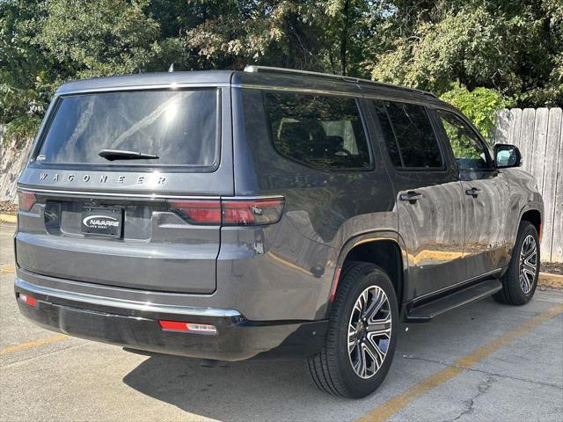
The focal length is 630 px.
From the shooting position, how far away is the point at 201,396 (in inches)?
162

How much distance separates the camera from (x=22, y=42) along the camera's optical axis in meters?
14.3

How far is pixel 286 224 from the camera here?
11.1 feet

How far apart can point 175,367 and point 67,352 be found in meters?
0.98

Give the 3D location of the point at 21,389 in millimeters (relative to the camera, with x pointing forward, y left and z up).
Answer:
(4188, 1717, -1182)

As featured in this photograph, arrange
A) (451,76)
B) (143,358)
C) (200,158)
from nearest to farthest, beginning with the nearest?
1. (200,158)
2. (143,358)
3. (451,76)

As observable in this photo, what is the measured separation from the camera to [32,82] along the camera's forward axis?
1454 centimetres

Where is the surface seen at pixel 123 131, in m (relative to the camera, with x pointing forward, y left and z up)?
(3.65, 0.91, 0.46)

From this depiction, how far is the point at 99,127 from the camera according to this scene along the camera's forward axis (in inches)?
148

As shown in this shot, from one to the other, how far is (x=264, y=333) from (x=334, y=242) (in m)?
0.68

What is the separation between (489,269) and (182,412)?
3.09m

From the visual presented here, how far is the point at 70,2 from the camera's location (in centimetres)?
1254

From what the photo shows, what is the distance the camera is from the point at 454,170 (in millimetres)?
5113

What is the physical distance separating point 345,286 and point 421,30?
8.71 meters

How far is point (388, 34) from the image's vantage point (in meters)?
12.8

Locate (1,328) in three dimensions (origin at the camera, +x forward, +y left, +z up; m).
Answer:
(5.57, 2.46, -1.03)

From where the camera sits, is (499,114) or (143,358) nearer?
(143,358)

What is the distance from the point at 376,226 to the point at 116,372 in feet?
7.00

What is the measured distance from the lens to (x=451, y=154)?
204 inches

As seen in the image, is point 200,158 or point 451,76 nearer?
point 200,158

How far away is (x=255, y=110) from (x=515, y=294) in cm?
404

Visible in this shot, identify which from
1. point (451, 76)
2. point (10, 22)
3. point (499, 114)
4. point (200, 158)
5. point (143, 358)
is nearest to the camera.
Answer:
point (200, 158)
